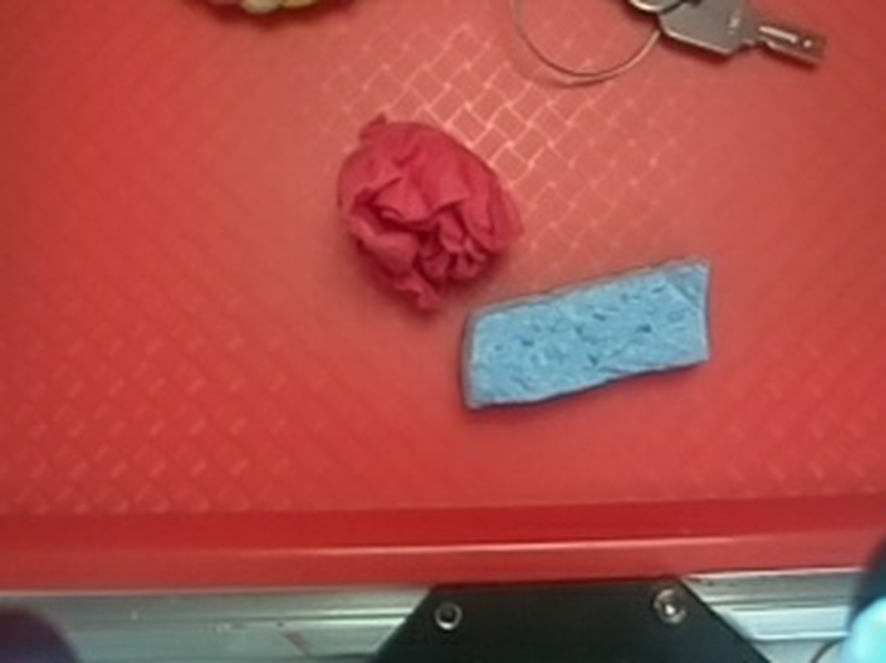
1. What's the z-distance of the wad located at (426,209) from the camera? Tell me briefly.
Looks like 24.9 cm.
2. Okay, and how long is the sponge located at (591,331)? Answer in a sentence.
I'd put the sponge located at (591,331) at 6.8 cm.
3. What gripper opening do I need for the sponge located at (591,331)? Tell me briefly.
Just about 2.7 cm.
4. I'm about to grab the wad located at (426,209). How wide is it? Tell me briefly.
Looks like 4.7 cm.
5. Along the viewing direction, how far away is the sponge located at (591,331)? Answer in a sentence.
It's roughly 26.7 cm from the lens.
